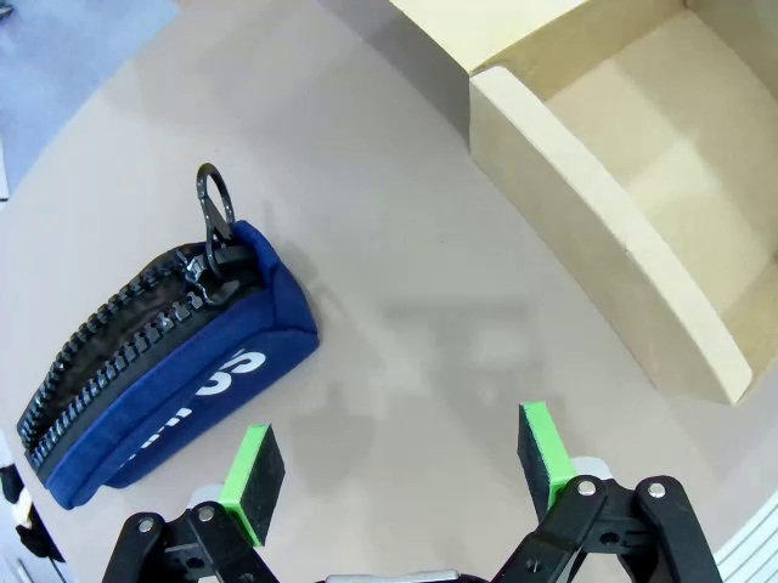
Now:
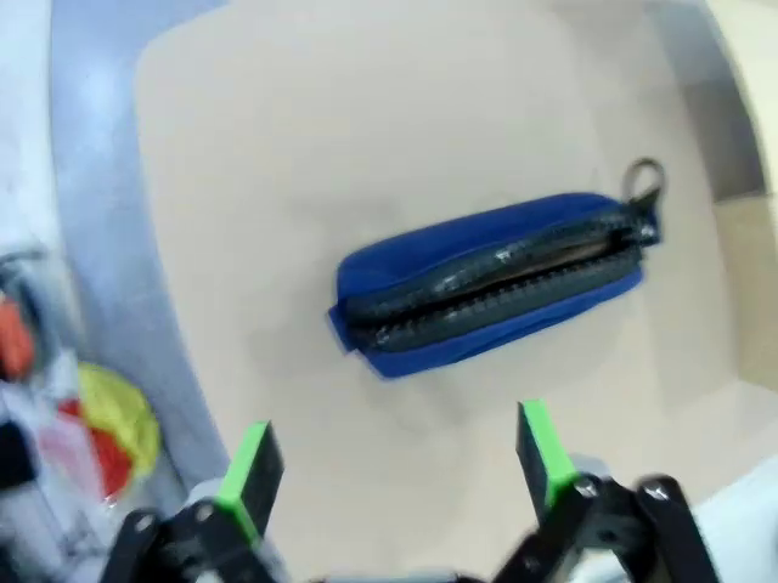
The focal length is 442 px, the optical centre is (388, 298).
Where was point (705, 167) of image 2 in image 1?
[457, 106]
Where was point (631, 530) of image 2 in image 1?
on the gripper
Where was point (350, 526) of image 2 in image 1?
out of view
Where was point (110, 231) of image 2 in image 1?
hidden
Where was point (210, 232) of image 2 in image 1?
[12, 394]
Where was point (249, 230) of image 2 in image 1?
[28, 386]
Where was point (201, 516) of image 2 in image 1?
on the gripper
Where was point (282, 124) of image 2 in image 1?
[28, 287]
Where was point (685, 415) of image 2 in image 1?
hidden
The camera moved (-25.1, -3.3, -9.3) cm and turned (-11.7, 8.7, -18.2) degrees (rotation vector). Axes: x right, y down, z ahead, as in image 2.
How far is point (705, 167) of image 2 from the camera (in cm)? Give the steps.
Match in image 1: (457, 106)
Lens distortion: too large to triangulate
Depth ≈ 33.1 cm
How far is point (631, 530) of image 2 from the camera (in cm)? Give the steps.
Match in image 1: it moves with the camera, so can't triangulate
Depth ≈ 8.3 cm
